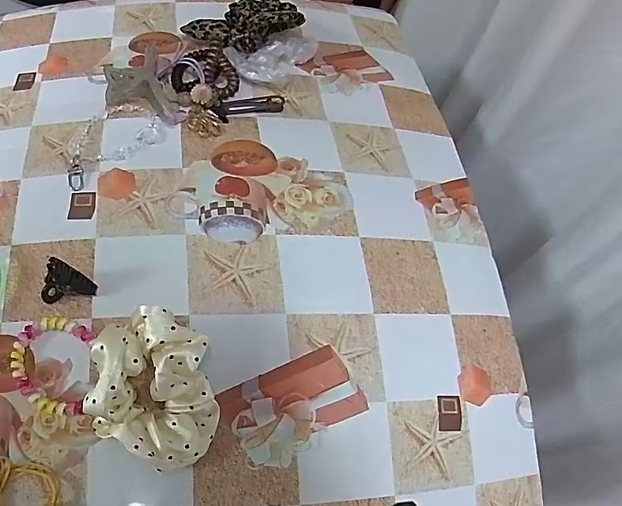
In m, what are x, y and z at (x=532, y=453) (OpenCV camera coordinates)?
(0.183, 0.139, 0.332)

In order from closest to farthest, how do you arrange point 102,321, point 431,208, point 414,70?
1. point 102,321
2. point 431,208
3. point 414,70

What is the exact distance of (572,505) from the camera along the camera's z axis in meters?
0.49

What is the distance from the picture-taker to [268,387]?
30.8 cm

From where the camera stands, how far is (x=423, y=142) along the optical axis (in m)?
0.47

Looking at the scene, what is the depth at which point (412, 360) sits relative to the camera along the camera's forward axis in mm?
345

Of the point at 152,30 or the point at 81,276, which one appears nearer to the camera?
the point at 81,276

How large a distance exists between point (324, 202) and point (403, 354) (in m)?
0.13

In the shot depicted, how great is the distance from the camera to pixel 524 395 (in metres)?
0.36

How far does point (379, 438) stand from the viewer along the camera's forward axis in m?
0.31

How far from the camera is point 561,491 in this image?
51.5 cm

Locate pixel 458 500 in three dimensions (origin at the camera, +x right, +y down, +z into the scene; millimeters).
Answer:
(113, 161, 302)

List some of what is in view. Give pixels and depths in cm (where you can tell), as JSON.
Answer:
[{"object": "yellow hair tie", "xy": [25, 503]}, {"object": "leopard-print bow", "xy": [246, 20], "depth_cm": 44.7}, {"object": "cream polka-dot scrunchie", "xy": [156, 396], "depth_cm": 26.0}]

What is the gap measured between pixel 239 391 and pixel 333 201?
0.17 m

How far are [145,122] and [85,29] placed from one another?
0.547 ft

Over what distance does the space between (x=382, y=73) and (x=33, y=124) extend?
35.2 cm

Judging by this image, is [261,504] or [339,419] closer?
[261,504]

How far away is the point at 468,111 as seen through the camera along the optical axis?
69.7 centimetres
